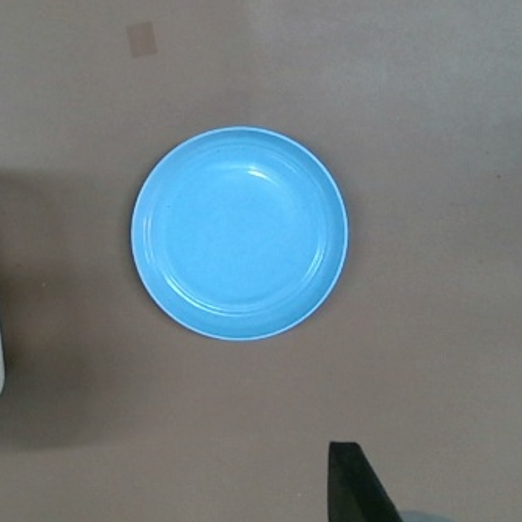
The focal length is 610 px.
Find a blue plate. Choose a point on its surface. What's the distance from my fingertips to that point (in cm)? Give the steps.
Where the fingertips would meet: at (153, 457), depth ≈ 16.4 cm
Blue plate: at (240, 214), depth ≈ 56.6 cm
Ahead = object depth - fingertip depth = 56.6 - 16.4 = 40.2 cm
Right of the fingertips ≈ 5.6 cm
Down from the fingertips ≈ -7.6 cm
Straight-line distance = √(ahead² + right² + down²) = √(40.2² + 5.6² + (-7.6)²) = 41.3 cm
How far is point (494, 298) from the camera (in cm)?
58.2
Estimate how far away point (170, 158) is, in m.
0.549
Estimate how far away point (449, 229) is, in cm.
57.4
